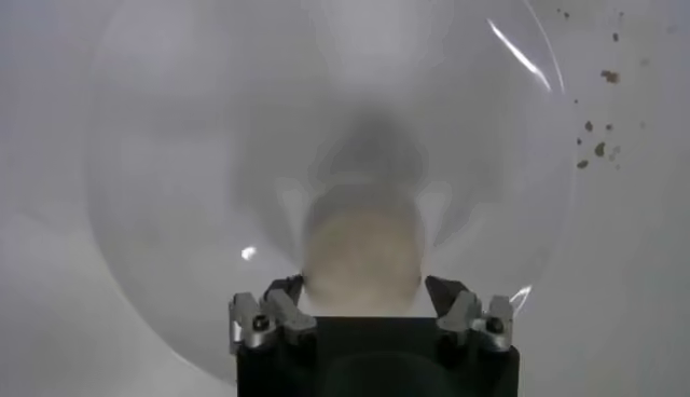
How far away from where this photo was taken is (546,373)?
0.274 metres

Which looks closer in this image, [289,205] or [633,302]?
[289,205]

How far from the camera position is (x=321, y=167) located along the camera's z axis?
9.50 inches

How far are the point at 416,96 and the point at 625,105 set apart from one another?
16.8 cm

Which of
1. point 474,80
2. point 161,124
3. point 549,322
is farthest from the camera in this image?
point 549,322

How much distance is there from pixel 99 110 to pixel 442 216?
22.7 cm

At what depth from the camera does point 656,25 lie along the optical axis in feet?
0.875

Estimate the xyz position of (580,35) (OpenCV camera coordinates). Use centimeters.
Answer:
(17.3, -12.3, 26.1)

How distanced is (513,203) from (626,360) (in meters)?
0.168

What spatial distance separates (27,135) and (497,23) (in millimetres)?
311

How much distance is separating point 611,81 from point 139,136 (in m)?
0.337

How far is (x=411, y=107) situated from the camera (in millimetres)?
245

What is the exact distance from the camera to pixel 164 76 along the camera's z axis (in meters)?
0.215

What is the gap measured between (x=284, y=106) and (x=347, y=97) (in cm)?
4.3

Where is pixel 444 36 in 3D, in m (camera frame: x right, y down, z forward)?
(0.065, -0.110, 0.237)

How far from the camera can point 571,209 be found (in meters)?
0.270

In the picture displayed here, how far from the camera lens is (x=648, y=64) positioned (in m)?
0.269

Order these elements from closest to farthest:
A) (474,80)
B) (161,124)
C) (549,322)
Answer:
1. (161,124)
2. (474,80)
3. (549,322)

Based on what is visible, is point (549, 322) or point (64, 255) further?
point (549, 322)

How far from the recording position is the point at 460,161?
0.827ft

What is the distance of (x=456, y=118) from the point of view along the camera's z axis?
249mm

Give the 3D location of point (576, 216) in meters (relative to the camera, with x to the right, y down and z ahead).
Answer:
(0.176, 0.013, 0.271)
